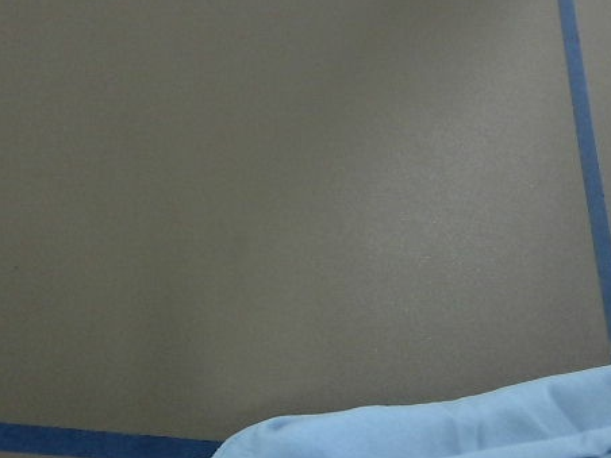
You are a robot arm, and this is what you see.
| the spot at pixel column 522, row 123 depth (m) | 0.33 |
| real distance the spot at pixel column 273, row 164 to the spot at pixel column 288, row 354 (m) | 0.09 |
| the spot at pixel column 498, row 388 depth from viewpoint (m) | 0.27 |
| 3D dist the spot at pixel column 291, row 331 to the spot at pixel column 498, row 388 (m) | 0.09 |
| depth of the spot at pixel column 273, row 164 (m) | 0.29 |
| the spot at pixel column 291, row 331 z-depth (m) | 0.26 |
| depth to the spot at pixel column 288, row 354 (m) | 0.26 |
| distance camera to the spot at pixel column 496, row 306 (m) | 0.29 |
